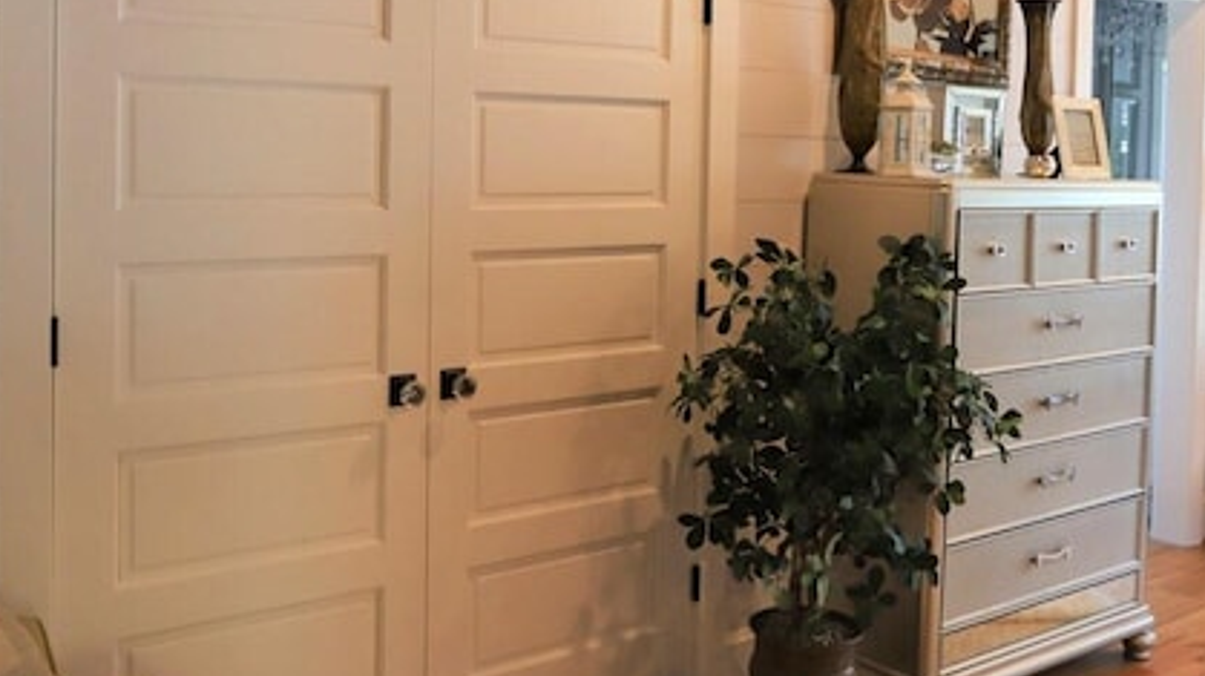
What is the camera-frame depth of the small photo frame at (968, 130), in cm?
354.9
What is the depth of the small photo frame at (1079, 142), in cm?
357.6
